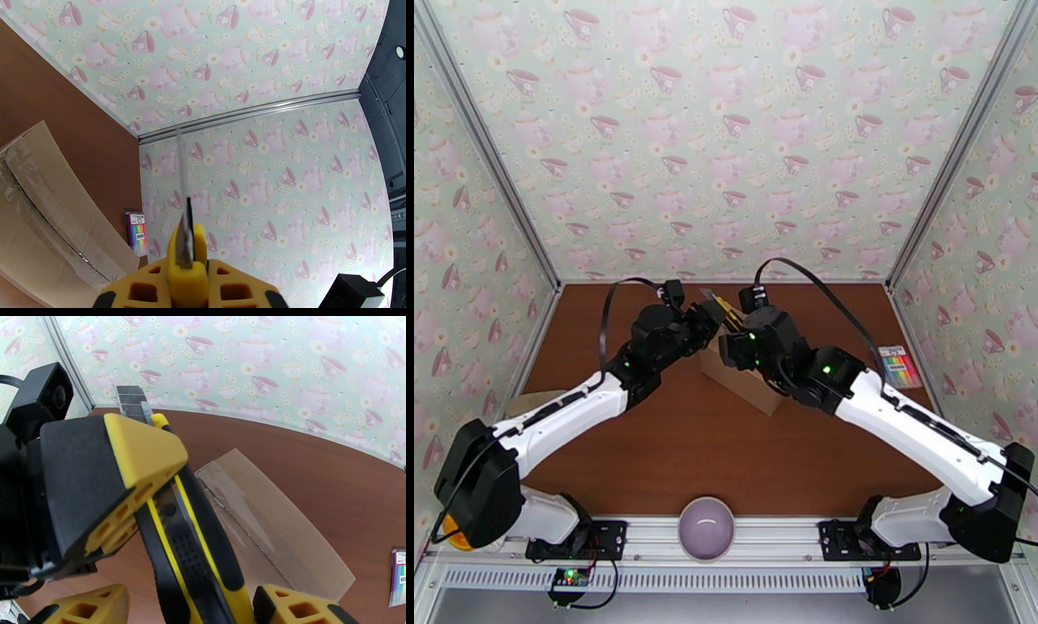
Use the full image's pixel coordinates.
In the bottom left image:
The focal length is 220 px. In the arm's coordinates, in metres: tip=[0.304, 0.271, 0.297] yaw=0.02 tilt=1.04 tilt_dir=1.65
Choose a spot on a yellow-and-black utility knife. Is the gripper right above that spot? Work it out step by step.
Yellow-and-black utility knife: at (192, 553)
Where the gripper would land: (201, 591)
Error right in the image ≈ -0.002 m
Error up in the image ≈ 0.015 m
Image right, in the arm's axes = (cos(yaw), sin(yaw)) = (cos(0.02), sin(0.02)) = (1.000, 0.020)
Image up, in the arm's axes = (-sin(yaw), cos(yaw)) = (-0.020, 1.000)
Move = error right · image right + error up · image up = -0.002 · (1.000, 0.020) + 0.015 · (-0.020, 1.000) = (-0.002, 0.015) m
Goal = tip + move = (0.304, 0.271) + (-0.002, 0.015) = (0.302, 0.286) m
Length of the move = √((-0.002)² + 0.015²) = 0.015 m
Lined up (within 0.02 m)? 0.015 < 0.02, so yes
